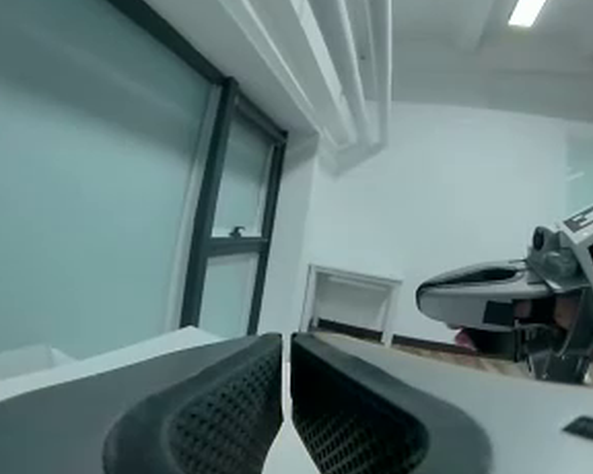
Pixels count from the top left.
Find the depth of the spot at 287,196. 238.1 cm.
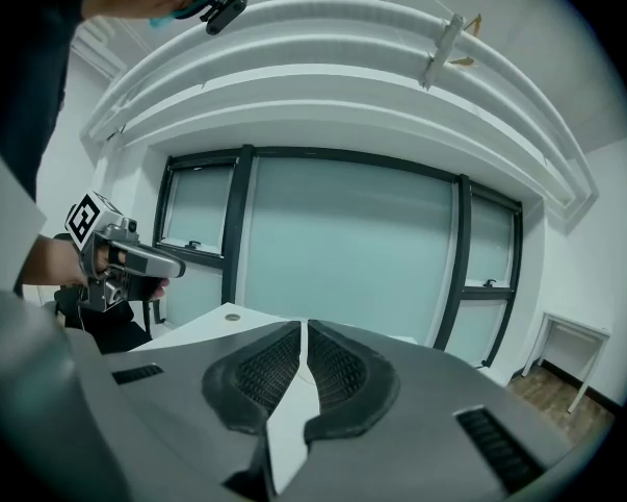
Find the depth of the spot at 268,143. 97.8 cm.
